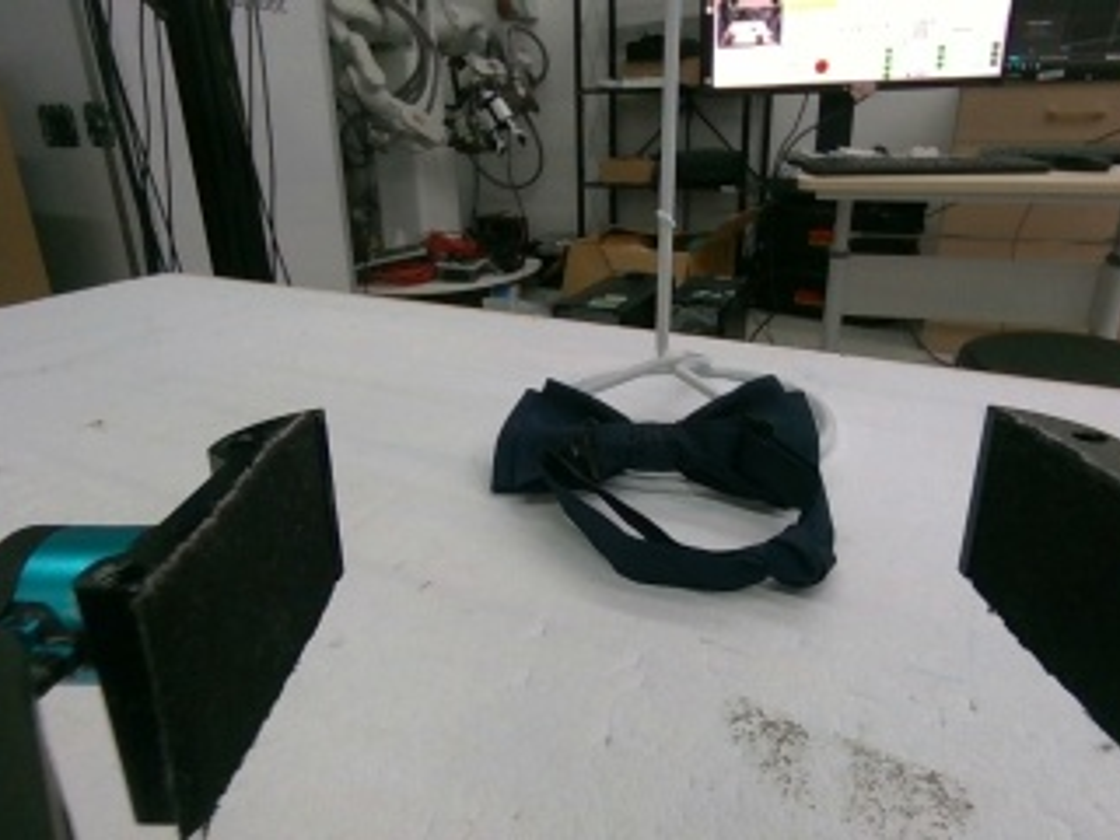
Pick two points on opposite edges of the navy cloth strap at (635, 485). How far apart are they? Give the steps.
True size ≈ 11.6 cm
Edge pixels: (491, 488), (820, 483)
Size in pixels = √((820 − 491)² + (488 − 483)²) = 329 px
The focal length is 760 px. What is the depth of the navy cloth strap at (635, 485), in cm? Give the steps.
Distance from the camera = focal length × true size ÷ size in pixels = 760 × 11.6 ÷ 329 = 26.8 cm
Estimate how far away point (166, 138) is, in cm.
169.0
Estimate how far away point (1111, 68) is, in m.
1.445
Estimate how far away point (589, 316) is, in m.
1.663
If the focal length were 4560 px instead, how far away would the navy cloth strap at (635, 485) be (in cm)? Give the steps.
Distance from the camera = focal length × true size ÷ size in pixels = 4560 × 11.6 ÷ 329 = 160.8 cm
